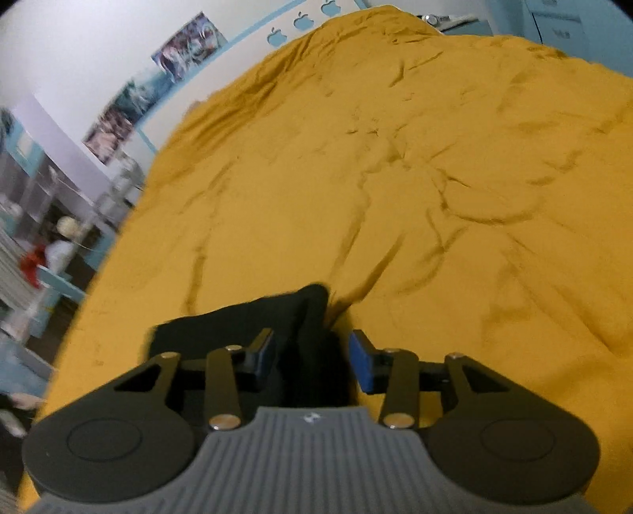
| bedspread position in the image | (435, 178) |
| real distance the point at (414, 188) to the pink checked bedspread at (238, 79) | Pink checked bedspread not found. |
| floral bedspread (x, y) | Floral bedspread not found. |
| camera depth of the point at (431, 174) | 29.7 cm. |
